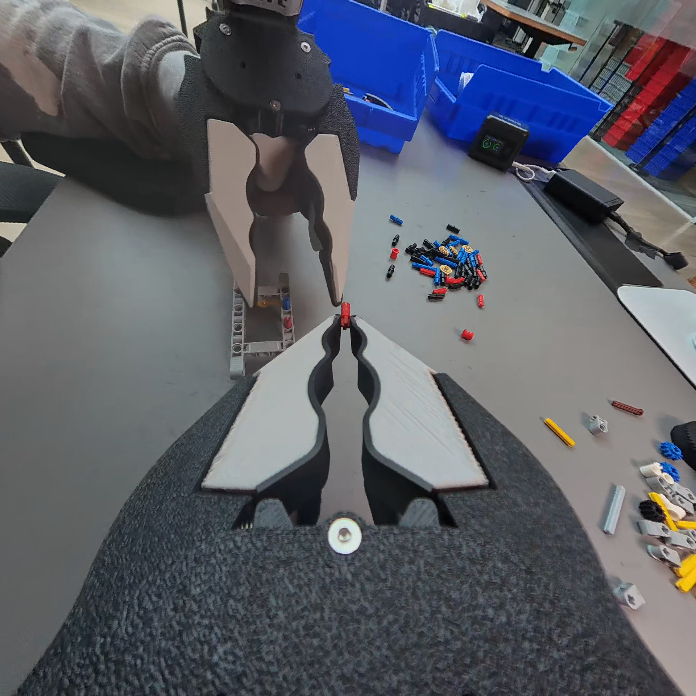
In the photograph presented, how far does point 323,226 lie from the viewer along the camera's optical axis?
0.176m

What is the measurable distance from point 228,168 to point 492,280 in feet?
0.890

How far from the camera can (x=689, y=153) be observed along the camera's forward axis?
3.311m

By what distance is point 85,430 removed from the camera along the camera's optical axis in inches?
6.03

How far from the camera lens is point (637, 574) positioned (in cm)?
17.5

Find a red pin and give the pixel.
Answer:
(345,315)

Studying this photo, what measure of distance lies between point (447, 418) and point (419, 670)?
5.1 cm

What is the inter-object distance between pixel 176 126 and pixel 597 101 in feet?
2.237

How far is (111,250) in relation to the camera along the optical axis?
0.729ft

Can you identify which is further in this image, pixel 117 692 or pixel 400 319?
pixel 400 319

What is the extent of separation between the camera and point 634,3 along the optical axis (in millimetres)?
3447

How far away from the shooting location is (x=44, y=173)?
0.337 metres

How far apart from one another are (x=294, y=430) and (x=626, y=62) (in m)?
6.058

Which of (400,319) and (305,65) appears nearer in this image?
(305,65)

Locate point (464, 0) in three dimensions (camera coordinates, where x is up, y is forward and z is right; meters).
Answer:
(2.137, 1.798, 0.715)

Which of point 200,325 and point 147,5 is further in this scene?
point 147,5

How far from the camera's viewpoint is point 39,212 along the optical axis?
22.6cm

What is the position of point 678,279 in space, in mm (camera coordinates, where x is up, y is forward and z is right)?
(99, 421, 475)
